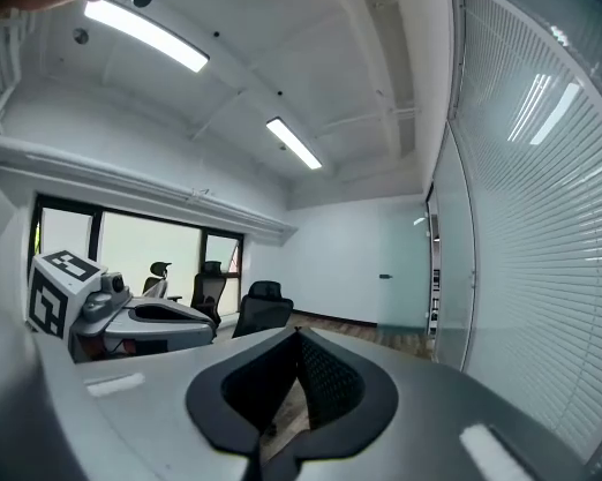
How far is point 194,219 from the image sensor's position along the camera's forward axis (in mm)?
2017

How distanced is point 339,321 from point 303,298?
81.6 cm

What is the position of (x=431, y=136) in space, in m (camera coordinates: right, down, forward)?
(1.345, -1.079, 1.391)

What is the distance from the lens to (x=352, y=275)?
289.2cm

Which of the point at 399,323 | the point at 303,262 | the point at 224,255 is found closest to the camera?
the point at 399,323

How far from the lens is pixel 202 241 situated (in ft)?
8.17

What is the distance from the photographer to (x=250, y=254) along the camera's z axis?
306.9 centimetres

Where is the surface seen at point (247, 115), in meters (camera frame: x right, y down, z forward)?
(-0.733, -1.703, 2.044)

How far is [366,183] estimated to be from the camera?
296.4 centimetres

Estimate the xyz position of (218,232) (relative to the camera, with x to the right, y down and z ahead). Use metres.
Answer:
(-1.371, -0.138, 2.745)

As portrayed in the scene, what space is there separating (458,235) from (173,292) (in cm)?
328.4

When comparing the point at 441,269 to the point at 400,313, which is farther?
the point at 400,313

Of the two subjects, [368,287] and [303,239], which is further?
[303,239]

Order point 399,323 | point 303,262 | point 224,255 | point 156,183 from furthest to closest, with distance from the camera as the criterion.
point 303,262, point 224,255, point 399,323, point 156,183

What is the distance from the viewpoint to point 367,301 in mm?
2713

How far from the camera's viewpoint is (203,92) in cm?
157.4

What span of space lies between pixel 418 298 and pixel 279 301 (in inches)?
88.14

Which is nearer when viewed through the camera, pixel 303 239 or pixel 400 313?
pixel 400 313

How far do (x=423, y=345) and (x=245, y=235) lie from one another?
3390 mm

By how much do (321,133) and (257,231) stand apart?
1.96 metres

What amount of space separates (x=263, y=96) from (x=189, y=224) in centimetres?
197.8

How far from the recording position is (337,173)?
3.28 m

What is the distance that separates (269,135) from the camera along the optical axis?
8.008 feet
